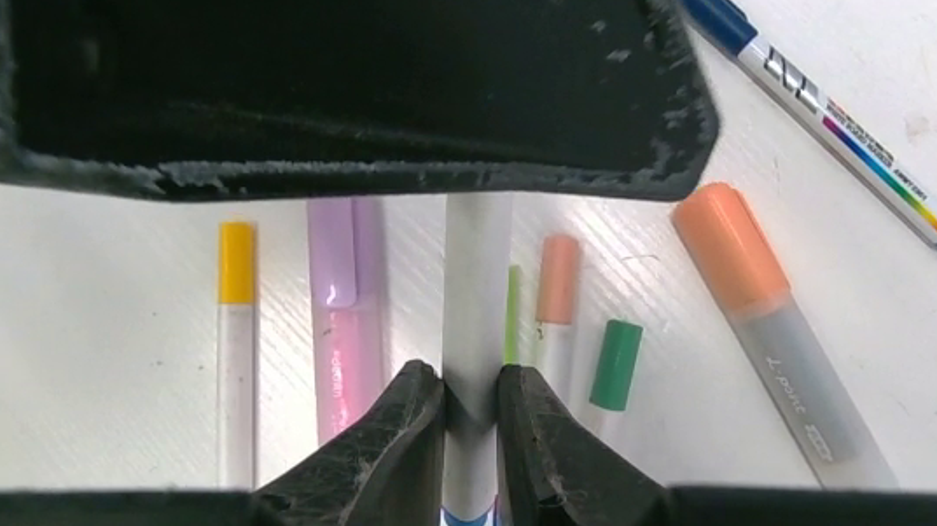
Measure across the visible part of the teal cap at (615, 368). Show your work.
Actual span ≈ 3.1 cm
Opposite edges: (606, 409), (626, 323)
Span in pixels = √((626 - 606)² + (409 - 323)²) = 88 px
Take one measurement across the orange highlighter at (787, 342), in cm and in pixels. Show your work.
Actual span ≈ 2.2 cm
Opposite edges: (751, 363), (811, 330)
Span in pixels = √((811 - 751)² + (363 - 330)²) = 68 px
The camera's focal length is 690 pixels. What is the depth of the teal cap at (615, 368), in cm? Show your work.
Depth = focal length × actual span / span in pixels = 690 × 3.1 / 88 = 24.3 cm
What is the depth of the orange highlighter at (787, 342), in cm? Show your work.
Depth = focal length × actual span / span in pixels = 690 × 2.2 / 68 = 22.3 cm
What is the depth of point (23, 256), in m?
0.269
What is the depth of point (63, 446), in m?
0.265
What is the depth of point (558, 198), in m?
0.246
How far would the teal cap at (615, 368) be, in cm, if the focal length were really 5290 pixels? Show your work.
Depth = focal length × actual span / span in pixels = 5290 × 3.1 / 88 = 186.4 cm
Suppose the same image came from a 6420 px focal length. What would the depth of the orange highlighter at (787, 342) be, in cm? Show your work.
Depth = focal length × actual span / span in pixels = 6420 × 2.2 / 68 = 207.7 cm
